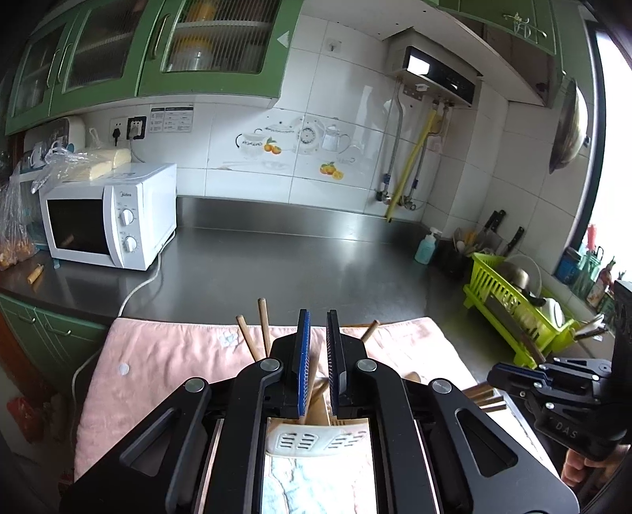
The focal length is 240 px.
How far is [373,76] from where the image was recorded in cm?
74.2

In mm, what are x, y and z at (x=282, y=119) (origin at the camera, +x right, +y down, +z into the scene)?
(-130, -487, 775)

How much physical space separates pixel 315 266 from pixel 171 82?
68.5cm

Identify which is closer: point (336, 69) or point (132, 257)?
point (132, 257)

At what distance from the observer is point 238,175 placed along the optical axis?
840 millimetres

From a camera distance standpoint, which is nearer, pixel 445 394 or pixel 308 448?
pixel 445 394

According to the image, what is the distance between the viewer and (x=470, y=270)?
2.937 ft

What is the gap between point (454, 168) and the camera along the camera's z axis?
2.960ft

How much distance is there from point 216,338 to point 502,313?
77.8 cm

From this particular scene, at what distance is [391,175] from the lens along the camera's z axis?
0.971 m

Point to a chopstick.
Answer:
(312,372)

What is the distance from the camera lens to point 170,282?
1.815 feet

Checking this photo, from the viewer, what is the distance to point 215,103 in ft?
2.226

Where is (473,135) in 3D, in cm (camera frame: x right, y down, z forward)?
(65.4, -50.5, 78.5)

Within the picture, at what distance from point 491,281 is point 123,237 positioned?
1086 mm

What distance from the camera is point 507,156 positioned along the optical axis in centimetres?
80.3

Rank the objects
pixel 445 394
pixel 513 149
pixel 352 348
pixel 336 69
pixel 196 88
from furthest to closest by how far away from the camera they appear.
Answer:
1. pixel 513 149
2. pixel 336 69
3. pixel 196 88
4. pixel 352 348
5. pixel 445 394

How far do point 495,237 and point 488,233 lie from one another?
0.050 m
